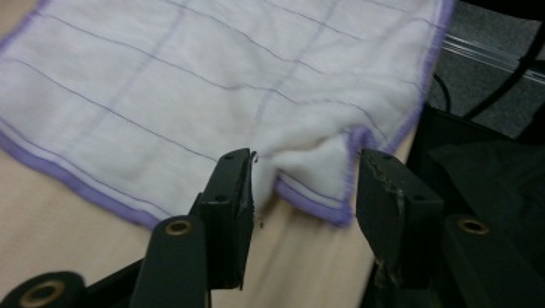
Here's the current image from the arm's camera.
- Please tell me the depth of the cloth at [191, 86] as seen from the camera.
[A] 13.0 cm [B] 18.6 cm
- B
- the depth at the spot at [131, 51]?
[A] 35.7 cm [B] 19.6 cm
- B
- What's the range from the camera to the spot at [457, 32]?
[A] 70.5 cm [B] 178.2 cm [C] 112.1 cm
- C
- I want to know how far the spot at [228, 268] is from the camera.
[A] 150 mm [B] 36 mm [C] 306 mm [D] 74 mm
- D
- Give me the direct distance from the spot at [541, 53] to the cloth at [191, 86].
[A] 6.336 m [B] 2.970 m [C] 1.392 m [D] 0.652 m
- C
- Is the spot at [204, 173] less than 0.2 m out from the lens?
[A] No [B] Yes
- B
